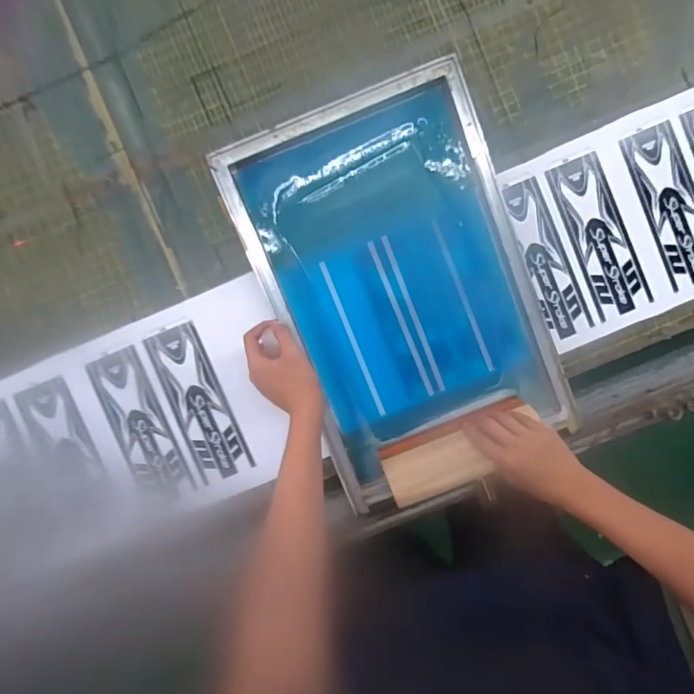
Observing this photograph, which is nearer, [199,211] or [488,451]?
[488,451]

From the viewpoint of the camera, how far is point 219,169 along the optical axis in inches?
25.03

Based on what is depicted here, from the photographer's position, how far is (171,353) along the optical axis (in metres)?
0.71

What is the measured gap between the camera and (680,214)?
0.70 m

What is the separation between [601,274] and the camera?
710 mm

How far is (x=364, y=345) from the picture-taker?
702 mm

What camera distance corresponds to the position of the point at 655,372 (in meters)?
0.73

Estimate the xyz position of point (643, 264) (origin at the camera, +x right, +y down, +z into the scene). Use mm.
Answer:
(507, -141, 713)

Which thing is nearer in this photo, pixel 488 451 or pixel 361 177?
pixel 488 451

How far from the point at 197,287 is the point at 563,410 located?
65.0 cm

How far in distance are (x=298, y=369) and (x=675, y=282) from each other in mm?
659

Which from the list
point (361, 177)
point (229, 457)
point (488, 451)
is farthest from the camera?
point (229, 457)

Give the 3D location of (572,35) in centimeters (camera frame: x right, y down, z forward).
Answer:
(37.2, -51.6, 69.0)

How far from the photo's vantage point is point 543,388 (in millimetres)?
695

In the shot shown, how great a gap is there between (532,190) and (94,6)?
2.625ft

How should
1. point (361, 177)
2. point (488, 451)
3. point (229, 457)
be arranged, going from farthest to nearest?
point (229, 457) > point (361, 177) > point (488, 451)

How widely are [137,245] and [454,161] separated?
54.4cm

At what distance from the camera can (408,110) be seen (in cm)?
64.5

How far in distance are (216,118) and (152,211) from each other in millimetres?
192

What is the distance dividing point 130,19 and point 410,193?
0.56 meters

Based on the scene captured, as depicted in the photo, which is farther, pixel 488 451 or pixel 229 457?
pixel 229 457

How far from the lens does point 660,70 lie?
27.60 inches

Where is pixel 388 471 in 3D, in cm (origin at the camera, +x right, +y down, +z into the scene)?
(6.5, 19.3, 64.5)
